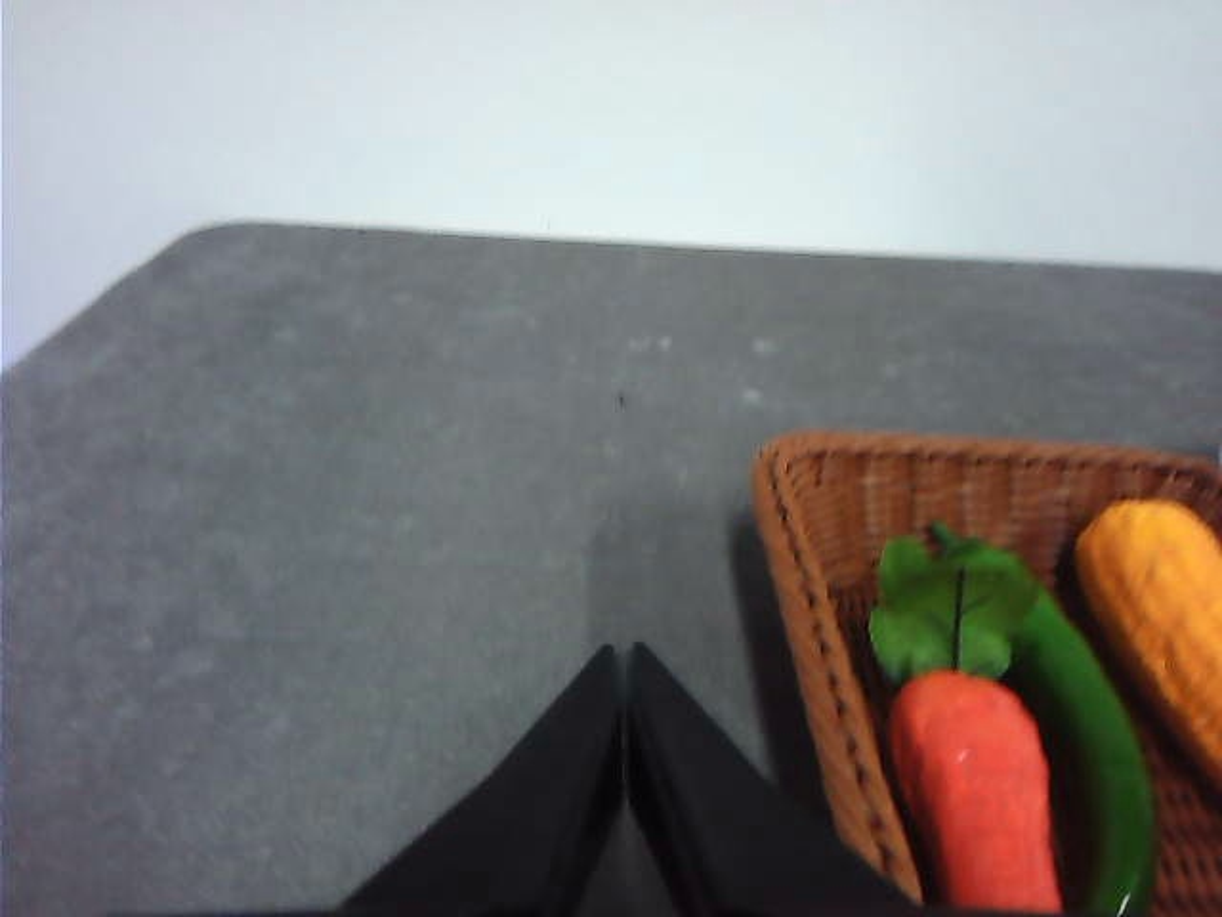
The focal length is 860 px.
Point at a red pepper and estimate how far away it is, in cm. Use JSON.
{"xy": [965, 736], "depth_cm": 24.4}
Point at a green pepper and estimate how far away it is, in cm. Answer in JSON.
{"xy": [1058, 677], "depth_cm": 27.7}
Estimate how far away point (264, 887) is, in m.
0.249
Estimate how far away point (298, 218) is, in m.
0.739
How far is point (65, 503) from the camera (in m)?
0.390
